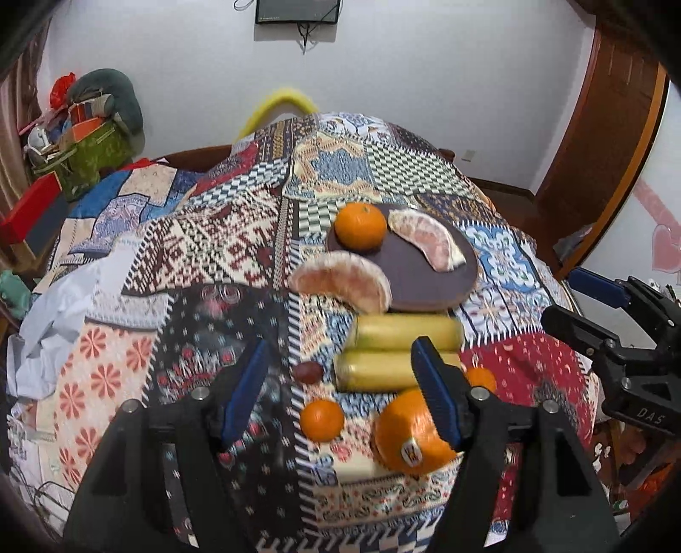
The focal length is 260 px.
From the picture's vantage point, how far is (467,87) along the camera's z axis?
1.177 m

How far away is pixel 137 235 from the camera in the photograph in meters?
0.287

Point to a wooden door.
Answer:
(596, 149)

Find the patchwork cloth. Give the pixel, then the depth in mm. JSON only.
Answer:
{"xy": [204, 238], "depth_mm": 285}

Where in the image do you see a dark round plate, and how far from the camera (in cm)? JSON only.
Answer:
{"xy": [426, 283], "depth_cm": 29.6}

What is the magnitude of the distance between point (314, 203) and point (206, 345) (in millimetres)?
275

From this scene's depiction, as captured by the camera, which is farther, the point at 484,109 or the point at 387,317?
the point at 484,109

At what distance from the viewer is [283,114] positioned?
47.81 inches

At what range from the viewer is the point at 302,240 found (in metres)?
0.317

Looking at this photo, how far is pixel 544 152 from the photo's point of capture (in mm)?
1560

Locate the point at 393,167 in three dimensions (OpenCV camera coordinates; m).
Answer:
(0.117, -0.239, 0.544)

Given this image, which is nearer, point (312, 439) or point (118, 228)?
point (312, 439)

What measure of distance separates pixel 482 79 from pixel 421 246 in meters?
1.630

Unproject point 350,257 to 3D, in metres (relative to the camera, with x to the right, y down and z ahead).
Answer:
(0.009, -0.016, 0.253)

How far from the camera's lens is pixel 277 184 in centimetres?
39.9

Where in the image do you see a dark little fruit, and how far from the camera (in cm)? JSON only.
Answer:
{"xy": [307, 371], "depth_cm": 19.8}

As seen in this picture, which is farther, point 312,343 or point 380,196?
point 380,196

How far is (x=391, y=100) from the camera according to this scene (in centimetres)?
125.0

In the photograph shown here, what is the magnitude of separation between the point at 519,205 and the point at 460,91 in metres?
1.113

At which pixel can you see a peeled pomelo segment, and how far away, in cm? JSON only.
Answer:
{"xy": [426, 240], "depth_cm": 32.8}

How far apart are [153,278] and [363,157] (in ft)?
1.550

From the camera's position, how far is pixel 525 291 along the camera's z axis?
33.7cm
